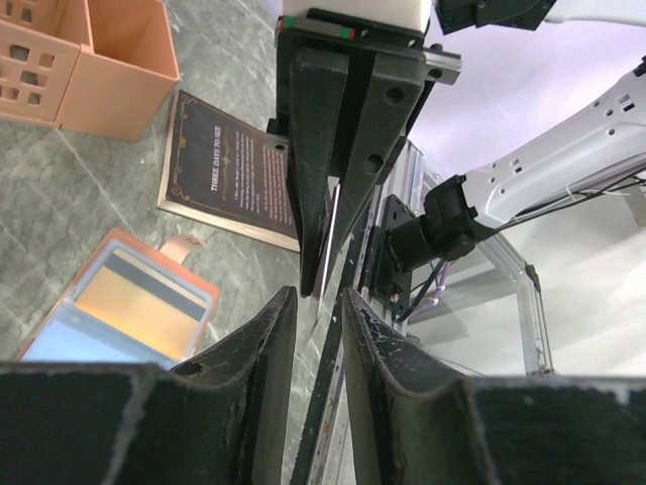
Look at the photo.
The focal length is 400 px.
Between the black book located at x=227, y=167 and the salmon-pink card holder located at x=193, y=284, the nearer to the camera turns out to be the salmon-pink card holder.
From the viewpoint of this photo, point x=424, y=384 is 0.066 m away.
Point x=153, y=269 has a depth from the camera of 0.317 m.
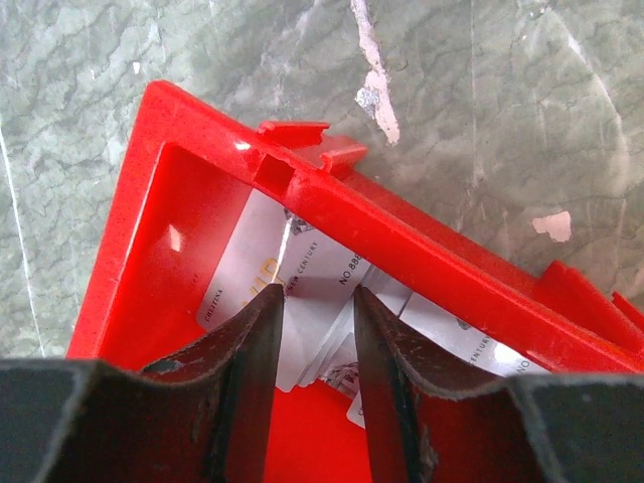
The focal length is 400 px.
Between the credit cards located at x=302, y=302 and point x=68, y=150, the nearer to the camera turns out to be the credit cards located at x=302, y=302.
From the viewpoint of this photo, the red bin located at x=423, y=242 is 0.079 m away.
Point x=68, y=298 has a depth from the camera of 0.218 m.
